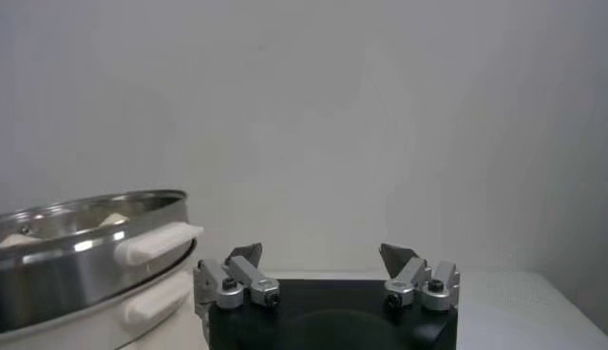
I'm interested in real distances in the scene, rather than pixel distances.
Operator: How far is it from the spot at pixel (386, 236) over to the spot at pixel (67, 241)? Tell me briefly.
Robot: Roughly 498 mm in a straight line.
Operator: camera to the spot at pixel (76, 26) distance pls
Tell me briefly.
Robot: About 702 mm from the camera.
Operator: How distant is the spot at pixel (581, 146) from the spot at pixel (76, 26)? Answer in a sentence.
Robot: I'd say 1037 mm.
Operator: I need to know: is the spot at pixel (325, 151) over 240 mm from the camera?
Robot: Yes.
